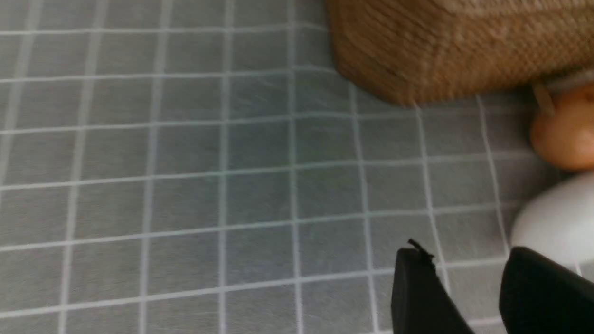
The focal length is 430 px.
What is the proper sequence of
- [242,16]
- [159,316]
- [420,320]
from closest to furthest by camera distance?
[420,320], [159,316], [242,16]

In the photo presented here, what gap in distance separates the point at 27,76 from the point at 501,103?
349 mm

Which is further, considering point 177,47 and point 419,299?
point 177,47

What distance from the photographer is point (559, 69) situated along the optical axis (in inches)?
12.00

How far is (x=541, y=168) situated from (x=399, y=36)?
15.3cm

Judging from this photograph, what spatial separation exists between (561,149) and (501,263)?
8.6cm

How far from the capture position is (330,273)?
0.277 metres

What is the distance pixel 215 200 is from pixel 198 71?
0.328 ft

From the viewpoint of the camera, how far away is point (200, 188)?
11.32 inches

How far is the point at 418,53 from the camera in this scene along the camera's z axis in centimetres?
26.6

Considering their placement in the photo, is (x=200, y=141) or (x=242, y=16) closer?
(x=200, y=141)

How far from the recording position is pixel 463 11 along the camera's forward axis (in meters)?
0.223

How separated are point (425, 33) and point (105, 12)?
0.237m

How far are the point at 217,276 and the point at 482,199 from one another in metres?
0.191

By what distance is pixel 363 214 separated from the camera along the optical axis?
0.292m

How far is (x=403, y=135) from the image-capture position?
31.7 centimetres

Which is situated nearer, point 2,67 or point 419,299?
point 419,299

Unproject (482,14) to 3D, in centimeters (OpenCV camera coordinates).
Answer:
(9.6, -8.0, 22.5)

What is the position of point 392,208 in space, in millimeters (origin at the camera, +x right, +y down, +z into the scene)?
(66, 29, 295)

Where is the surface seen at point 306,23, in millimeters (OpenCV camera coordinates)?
(8, -114, 343)

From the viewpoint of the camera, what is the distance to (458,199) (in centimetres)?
30.4

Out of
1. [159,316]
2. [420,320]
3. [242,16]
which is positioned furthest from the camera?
[242,16]

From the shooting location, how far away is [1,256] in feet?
0.858
